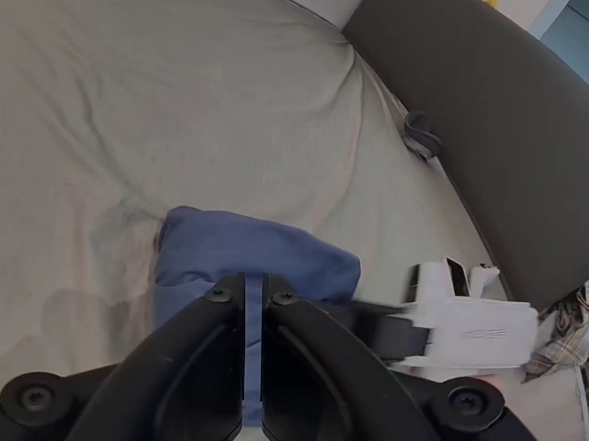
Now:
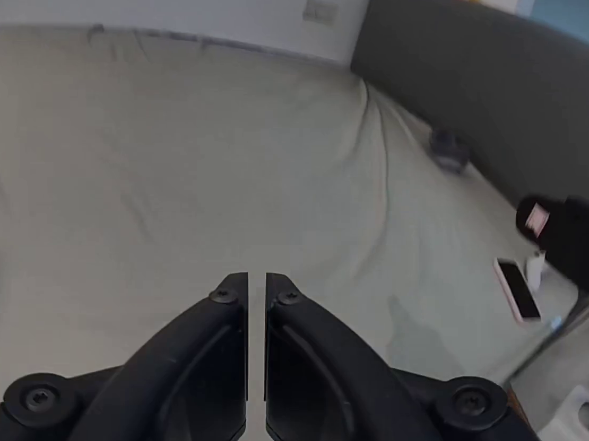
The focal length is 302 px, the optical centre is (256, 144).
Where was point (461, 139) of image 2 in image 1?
[435, 132]
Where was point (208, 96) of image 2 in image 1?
[195, 8]
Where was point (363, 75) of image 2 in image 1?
[353, 42]
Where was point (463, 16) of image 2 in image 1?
[474, 18]
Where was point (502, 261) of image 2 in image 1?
[450, 260]
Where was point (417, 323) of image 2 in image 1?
[365, 298]
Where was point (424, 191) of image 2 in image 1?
[391, 167]
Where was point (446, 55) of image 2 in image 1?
[444, 48]
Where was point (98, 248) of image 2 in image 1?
[32, 130]
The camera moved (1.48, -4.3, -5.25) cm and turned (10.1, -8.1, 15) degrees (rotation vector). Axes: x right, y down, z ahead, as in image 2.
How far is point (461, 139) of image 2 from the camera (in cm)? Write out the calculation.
Same point in image 1: (435, 132)
Lens distortion: too large to triangulate
Depth by eye: about 84.9 cm
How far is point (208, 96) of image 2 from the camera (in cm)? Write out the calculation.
Same point in image 1: (195, 8)
Lens distortion: too large to triangulate
Depth by eye: about 79.4 cm
